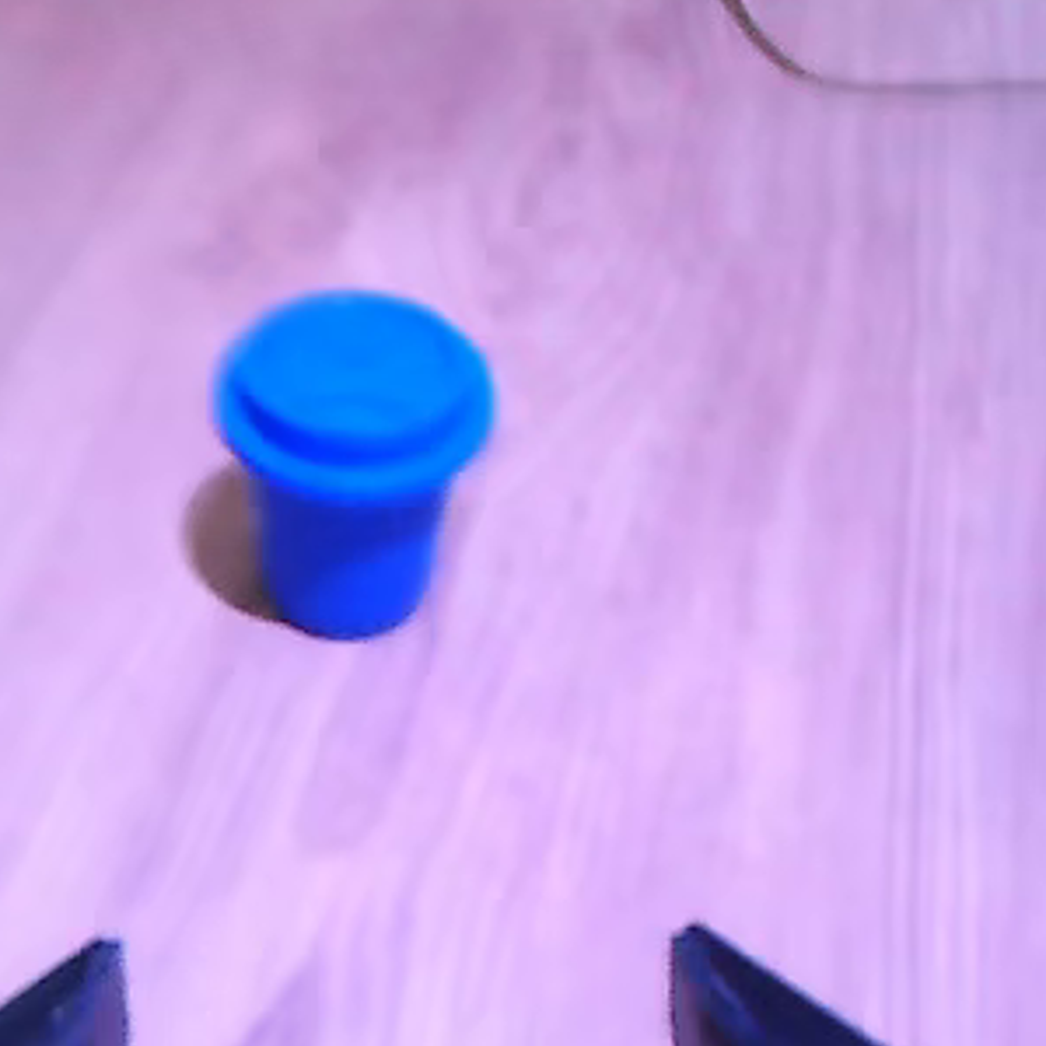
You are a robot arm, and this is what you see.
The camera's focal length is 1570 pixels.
What is the longest measurement of the cup?
A) 30mm
B) 46mm
B
At what distance from the camera does the cup appear?
A) 123mm
B) 76mm
C) 200mm
C
the cup, width
A) 32mm
B) 17mm
C) 60mm
D) 115mm
A
